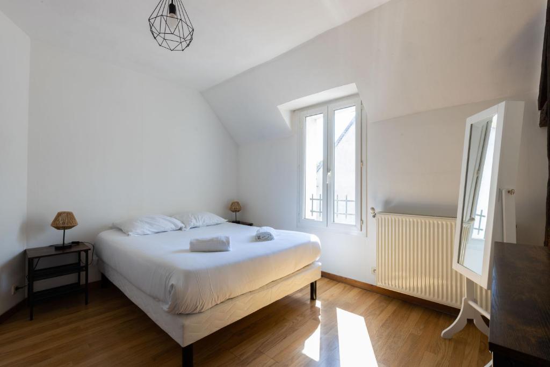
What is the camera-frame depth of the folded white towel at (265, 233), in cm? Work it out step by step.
Edge pixels: (255, 234), (274, 234)
Actual span parallel to the image plane ≈ 18.9 cm
Span in pixels = 274 - 255 = 19 px
Focal length ≈ 260 px
Distance = focal length * actual span / span in pixels = 260 * 18.9 / 19 = 258.6 cm
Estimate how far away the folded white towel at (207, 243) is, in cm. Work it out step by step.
Edge pixels: (189, 245), (230, 243)
Actual span parallel to the image plane ≈ 33.4 cm
Span in pixels = sqrt((230 - 189)^2 + (245 - 243)^2) = 41 px
Distance = focal length * actual span / span in pixels = 260 * 33.4 / 41 = 211.8 cm
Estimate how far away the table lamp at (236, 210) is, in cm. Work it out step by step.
Edge pixels: (230, 203), (237, 221)
Actual span parallel to the image plane ≈ 31.4 cm
Span in pixels = sqrt((237 - 230)^2 + (221 - 203)^2) = 19 px
Distance = focal length * actual span / span in pixels = 260 * 31.4 / 19 = 429.7 cm
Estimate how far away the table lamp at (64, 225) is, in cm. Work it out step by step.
Edge pixels: (64, 211), (64, 249)
Actual span parallel to the image plane ≈ 36.8 cm
Span in pixels = 249 - 211 = 38 px
Distance = focal length * actual span / span in pixels = 260 * 36.8 / 38 = 251.8 cm
